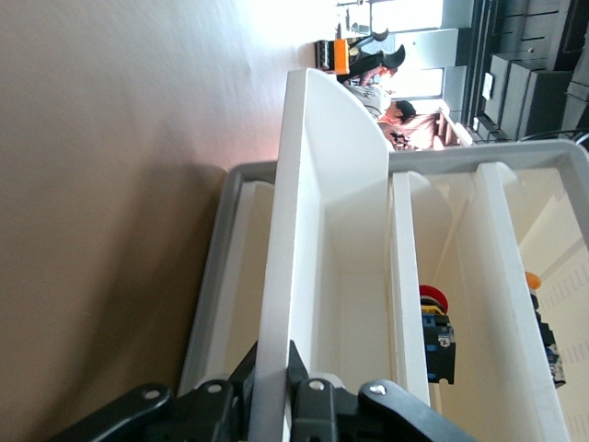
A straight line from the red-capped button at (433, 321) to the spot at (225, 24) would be 305 millimetres long.
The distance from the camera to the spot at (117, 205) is 182 millimetres.
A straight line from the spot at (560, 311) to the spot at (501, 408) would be 106 millimetres long.
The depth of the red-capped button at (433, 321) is 249 millimetres.
